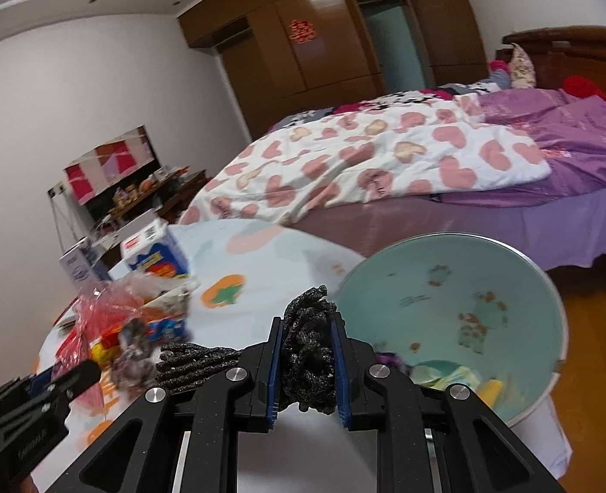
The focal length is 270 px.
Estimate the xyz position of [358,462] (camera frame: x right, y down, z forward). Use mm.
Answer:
(41, 156, 144)

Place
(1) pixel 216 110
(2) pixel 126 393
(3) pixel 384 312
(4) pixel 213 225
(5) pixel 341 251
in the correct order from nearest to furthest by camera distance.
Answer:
(2) pixel 126 393, (3) pixel 384 312, (5) pixel 341 251, (4) pixel 213 225, (1) pixel 216 110

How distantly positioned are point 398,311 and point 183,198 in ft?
7.83

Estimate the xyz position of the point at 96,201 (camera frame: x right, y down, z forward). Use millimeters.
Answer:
(-1689, -388, 1685)

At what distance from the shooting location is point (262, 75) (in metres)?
3.36

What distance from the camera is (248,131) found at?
4.08 meters

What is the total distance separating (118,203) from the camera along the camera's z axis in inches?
65.33

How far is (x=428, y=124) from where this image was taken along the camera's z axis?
94.2 centimetres

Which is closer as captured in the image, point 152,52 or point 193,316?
point 193,316

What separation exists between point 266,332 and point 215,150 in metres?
3.67

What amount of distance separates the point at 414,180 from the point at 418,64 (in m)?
3.59

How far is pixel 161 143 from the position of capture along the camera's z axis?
2506 millimetres

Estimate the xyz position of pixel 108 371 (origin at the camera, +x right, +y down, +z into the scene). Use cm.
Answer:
(-24.5, 15.5, 24.2)

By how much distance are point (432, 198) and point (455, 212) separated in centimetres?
7.9

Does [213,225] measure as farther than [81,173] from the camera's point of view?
No

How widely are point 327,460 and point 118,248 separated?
6.479 ft

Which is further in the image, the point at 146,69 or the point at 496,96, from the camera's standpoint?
the point at 146,69

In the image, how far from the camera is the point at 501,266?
0.23 metres

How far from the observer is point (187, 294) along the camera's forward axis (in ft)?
0.98

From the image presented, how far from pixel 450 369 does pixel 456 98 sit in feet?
3.82

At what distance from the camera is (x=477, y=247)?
250 millimetres

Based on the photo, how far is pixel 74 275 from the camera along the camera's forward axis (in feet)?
1.02

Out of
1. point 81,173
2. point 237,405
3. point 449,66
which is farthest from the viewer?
point 449,66
